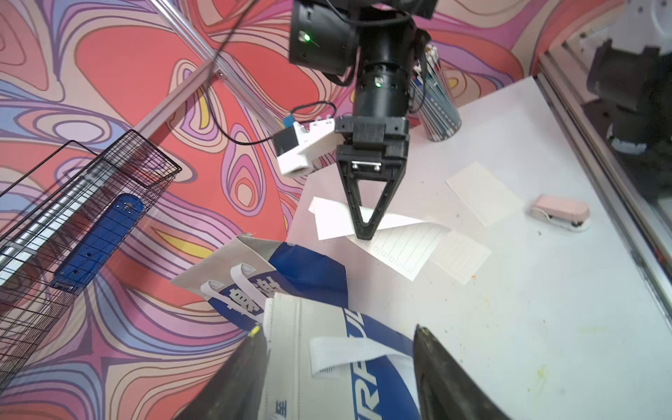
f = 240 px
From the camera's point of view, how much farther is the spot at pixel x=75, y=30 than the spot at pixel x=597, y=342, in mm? Around 222 mm
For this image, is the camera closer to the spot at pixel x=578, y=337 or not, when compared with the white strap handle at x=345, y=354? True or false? False
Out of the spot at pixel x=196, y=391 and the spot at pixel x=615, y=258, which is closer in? The spot at pixel x=615, y=258
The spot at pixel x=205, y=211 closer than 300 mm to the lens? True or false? False
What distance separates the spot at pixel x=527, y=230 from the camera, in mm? Around 368 mm
